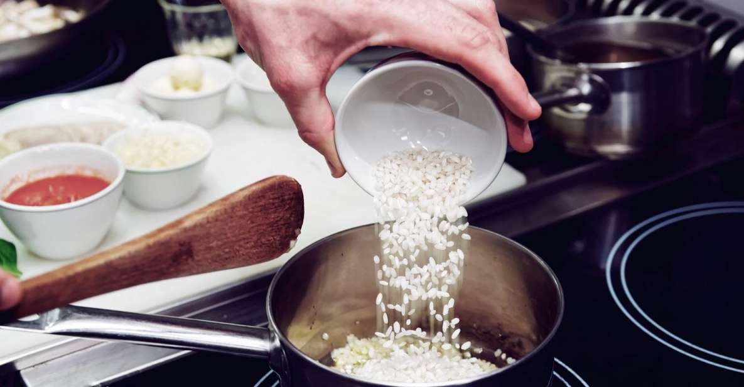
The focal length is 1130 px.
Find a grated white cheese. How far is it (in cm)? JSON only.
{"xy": [160, 149], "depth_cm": 93.7}
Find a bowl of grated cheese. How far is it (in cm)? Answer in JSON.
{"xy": [161, 162], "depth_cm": 92.3}
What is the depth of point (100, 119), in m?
1.00
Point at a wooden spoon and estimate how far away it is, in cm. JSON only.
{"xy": [183, 247], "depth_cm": 68.2}
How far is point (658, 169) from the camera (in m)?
0.96
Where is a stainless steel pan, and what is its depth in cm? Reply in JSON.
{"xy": [623, 88], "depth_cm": 89.4}
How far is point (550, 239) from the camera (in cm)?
88.3
